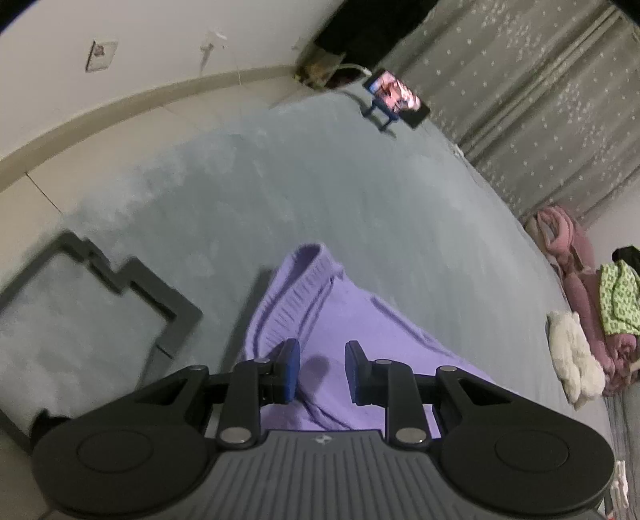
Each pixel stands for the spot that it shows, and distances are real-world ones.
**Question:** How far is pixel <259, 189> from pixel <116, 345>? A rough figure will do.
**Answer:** 0.16 m.

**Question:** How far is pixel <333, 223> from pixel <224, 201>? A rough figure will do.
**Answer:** 0.11 m.

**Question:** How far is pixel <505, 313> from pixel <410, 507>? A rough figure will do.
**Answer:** 0.52 m.

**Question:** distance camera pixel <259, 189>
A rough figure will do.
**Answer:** 0.22 m.

